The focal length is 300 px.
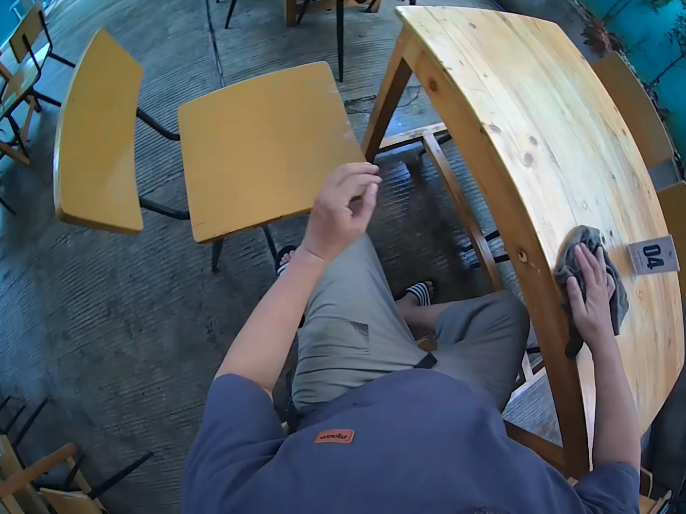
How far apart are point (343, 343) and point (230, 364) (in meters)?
0.199

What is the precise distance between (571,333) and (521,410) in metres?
1.026

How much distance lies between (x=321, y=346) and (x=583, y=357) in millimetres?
455

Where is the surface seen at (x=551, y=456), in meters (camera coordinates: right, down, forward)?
(0.552, 0.550, 0.526)

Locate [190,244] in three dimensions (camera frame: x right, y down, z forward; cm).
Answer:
(-57.9, -4.8, 102.4)

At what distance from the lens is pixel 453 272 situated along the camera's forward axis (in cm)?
111.1

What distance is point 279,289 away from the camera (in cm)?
41.8

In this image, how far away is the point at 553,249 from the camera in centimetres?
38.7

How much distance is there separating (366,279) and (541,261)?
31.8cm

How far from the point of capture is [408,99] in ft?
4.085

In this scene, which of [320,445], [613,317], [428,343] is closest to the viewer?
[320,445]

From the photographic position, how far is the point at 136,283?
3.249ft

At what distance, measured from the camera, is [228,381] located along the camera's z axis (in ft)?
1.165

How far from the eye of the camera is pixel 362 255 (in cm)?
58.1

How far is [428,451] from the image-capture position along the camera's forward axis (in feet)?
0.749

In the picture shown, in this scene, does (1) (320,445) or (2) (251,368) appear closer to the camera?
(1) (320,445)

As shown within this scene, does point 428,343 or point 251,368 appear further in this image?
point 428,343

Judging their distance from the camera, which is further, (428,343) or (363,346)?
(428,343)

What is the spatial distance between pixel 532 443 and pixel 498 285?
1.924 ft

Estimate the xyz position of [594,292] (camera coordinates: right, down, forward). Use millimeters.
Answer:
(385, 54, 338)

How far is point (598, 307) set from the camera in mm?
326

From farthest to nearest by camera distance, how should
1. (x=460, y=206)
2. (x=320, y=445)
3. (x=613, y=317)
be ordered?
(x=460, y=206) > (x=613, y=317) > (x=320, y=445)

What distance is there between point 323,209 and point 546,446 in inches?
35.00
